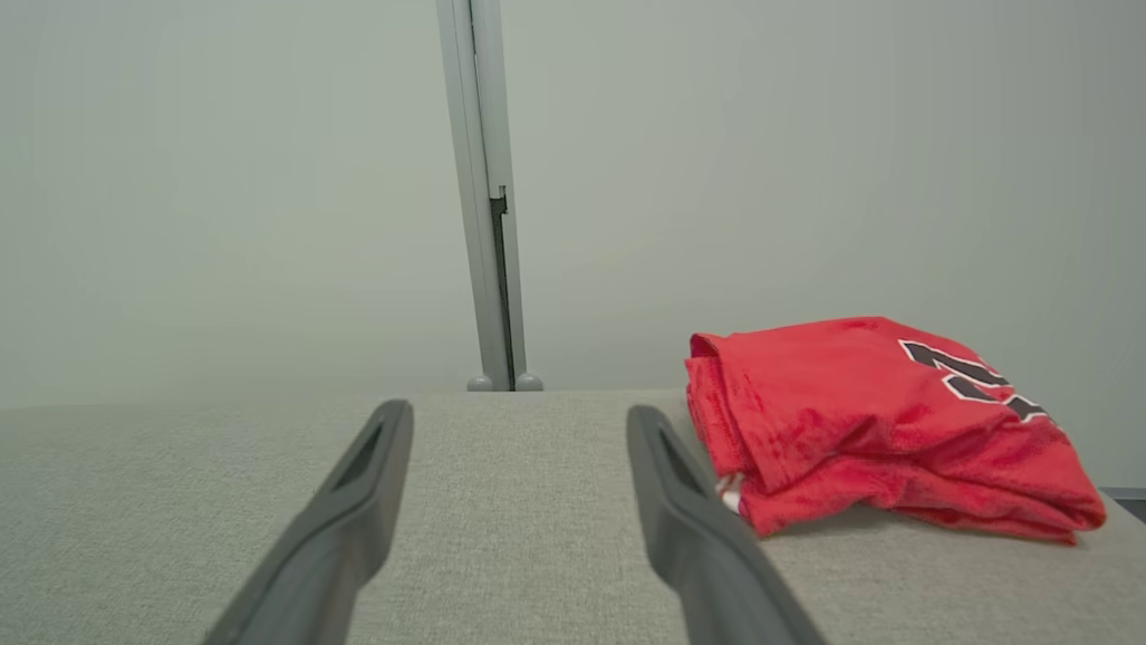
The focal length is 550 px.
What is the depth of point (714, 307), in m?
0.723
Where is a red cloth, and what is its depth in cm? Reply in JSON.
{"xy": [854, 410], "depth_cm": 29.0}
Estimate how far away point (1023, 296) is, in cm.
66.3
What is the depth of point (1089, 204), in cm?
60.7
